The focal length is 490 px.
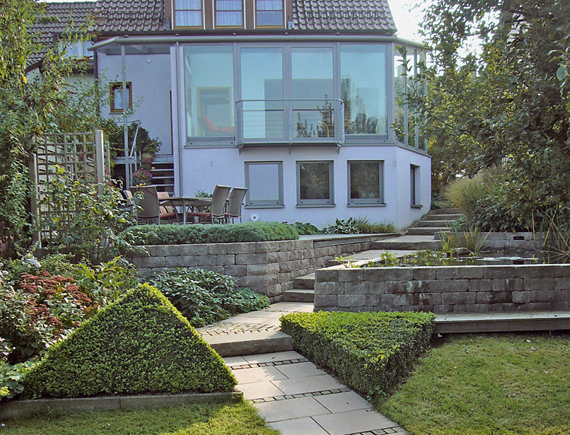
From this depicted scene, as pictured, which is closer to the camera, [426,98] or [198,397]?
[198,397]

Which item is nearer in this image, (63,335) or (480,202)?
(63,335)

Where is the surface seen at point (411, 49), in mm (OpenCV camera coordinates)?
(3866, -5119, 14930)

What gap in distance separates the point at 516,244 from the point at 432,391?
5404 millimetres

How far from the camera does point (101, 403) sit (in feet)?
11.7

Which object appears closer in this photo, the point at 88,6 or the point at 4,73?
the point at 4,73

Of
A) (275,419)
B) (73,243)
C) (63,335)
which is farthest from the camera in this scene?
(73,243)

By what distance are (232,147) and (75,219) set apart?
7.63 meters

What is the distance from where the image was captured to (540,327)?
5137 mm

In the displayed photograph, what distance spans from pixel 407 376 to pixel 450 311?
165cm

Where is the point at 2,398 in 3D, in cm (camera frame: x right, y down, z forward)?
(-199, 128, 346)

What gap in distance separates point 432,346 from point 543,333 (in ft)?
4.27

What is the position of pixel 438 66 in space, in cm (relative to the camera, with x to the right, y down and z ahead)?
(206, -203, 659)

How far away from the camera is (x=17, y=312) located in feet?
12.8

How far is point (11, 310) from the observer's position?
3895 mm

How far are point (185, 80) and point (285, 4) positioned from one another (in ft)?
13.2

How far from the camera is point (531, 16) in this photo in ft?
17.7

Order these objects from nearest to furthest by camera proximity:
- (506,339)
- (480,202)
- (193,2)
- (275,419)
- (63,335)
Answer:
1. (275,419)
2. (63,335)
3. (506,339)
4. (480,202)
5. (193,2)

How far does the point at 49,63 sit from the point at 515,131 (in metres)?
6.40

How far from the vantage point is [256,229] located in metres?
7.24

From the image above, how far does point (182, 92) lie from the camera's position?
13641 mm

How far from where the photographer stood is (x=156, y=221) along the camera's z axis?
28.7 ft

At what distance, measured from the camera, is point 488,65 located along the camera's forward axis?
6414mm
